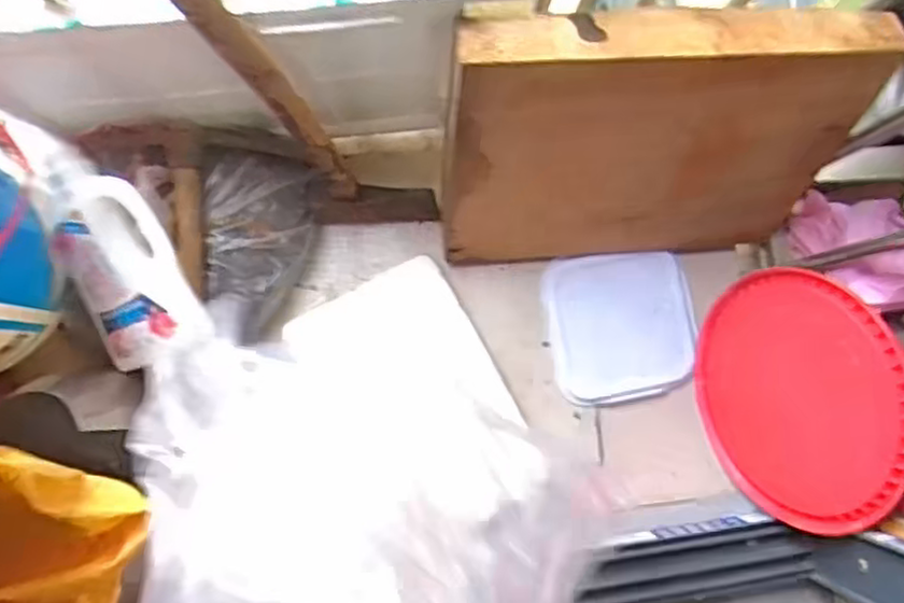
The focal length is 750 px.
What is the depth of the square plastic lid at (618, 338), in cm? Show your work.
Edge pixels: (546, 329), (696, 329)
True size: about 19.8 cm
Size in the image = 696 - 546 = 150 px
Distance = focal length * true size / size in the image = 750 * 19.8 / 150 = 99.0 cm
